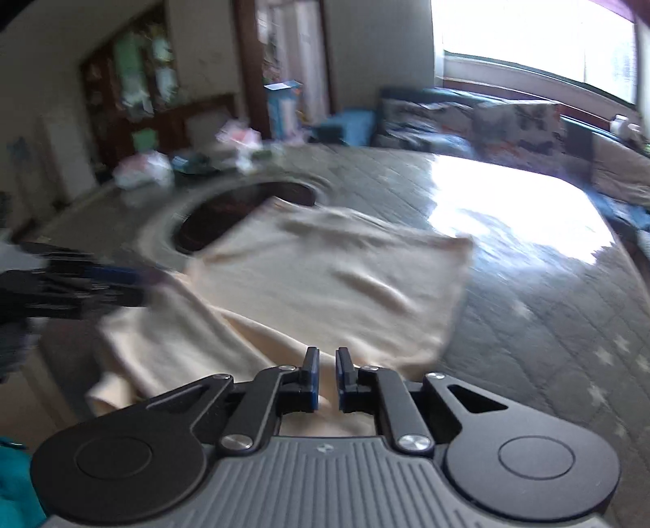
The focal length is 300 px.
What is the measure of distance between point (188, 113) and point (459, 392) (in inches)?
107.95

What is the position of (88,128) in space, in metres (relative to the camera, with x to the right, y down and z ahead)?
(-3.455, -2.252, 2.899)

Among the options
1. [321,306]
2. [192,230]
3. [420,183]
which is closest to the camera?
[321,306]

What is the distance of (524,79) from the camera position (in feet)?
5.456

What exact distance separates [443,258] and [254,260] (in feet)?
0.663

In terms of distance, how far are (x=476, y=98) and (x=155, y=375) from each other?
2140 millimetres

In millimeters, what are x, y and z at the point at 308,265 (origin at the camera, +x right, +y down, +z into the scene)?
(-18, -18, 305)

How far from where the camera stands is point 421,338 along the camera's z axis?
227mm

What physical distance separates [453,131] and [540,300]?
5.732 feet

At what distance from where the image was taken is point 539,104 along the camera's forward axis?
1255 millimetres

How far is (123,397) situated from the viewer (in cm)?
17.2

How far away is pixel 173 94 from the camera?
219.2 centimetres

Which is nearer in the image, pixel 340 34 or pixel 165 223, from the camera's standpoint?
pixel 165 223

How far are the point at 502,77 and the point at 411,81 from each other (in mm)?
943

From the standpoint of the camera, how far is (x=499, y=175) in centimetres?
49.6

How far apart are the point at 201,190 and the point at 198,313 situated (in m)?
0.396

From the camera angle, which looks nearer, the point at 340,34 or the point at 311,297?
the point at 311,297

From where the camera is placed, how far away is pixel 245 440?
0.055m

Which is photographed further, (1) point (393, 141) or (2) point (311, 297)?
(1) point (393, 141)

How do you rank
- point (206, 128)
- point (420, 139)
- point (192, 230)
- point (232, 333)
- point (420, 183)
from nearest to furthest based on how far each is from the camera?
point (232, 333) < point (192, 230) < point (420, 183) < point (420, 139) < point (206, 128)

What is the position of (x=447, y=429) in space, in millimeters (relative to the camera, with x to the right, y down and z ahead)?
(29, 36, 63)

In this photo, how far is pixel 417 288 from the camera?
267 mm

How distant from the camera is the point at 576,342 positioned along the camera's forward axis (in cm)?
20.1
